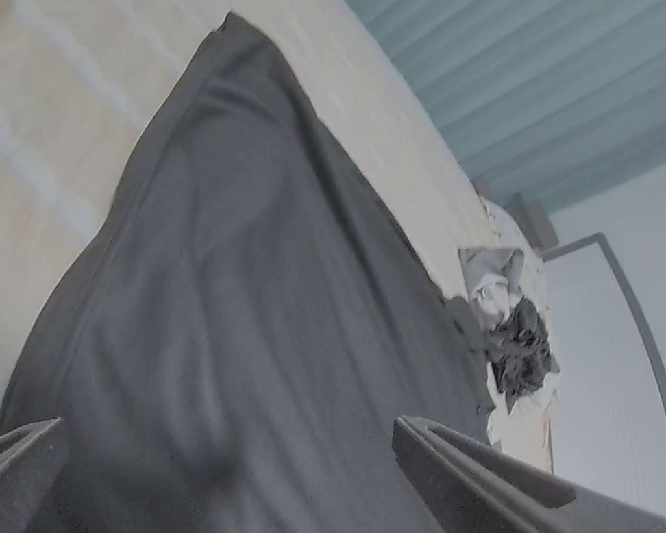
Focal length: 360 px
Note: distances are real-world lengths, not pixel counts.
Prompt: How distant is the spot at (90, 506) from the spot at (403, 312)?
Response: ~30.2 centimeters

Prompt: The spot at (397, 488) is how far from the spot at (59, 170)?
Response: ~30.7 centimeters

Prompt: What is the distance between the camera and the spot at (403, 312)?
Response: ~34.9 centimeters

